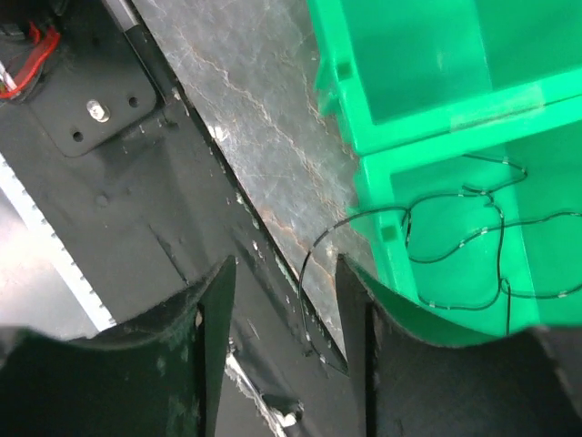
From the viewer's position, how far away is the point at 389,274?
15.9cm

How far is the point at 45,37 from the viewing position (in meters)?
0.207

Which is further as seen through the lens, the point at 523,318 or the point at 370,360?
the point at 523,318

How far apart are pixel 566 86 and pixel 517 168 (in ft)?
0.262

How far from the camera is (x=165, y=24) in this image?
0.710 ft

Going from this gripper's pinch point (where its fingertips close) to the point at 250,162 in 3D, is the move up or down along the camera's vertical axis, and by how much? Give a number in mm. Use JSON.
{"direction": "up", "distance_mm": 54}

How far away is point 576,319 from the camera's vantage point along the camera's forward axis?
0.207 m

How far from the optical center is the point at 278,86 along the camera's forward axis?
0.221 metres

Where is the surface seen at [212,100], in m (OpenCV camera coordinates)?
(-0.048, -0.074, 0.222)

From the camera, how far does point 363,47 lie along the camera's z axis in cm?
21.6

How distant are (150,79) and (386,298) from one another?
195 mm

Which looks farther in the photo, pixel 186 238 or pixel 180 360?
pixel 186 238

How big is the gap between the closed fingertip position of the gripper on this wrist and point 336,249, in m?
0.091

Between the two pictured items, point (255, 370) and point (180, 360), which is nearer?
point (180, 360)

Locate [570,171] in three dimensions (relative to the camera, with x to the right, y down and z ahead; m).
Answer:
(0.144, -0.024, 0.181)

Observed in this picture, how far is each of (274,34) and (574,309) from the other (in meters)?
0.244

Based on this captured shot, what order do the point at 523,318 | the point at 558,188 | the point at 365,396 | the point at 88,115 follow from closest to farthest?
1. the point at 365,396
2. the point at 558,188
3. the point at 88,115
4. the point at 523,318

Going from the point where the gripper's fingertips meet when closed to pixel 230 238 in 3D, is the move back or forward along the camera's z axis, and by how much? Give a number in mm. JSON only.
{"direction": "forward", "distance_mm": 82}

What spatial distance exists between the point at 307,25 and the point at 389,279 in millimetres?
160

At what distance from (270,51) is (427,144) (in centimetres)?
12.2

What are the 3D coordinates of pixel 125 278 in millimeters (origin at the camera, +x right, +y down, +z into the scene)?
(-107, 39, 231)

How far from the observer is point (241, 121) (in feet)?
0.734

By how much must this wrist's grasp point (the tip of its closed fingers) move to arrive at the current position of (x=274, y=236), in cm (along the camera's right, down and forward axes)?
(-0.8, -0.7, 8.3)

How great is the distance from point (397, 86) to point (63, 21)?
20.3 centimetres

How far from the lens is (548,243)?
21.2 cm

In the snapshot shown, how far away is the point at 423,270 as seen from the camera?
235 mm

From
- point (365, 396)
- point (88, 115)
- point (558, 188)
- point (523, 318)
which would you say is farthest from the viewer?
point (523, 318)
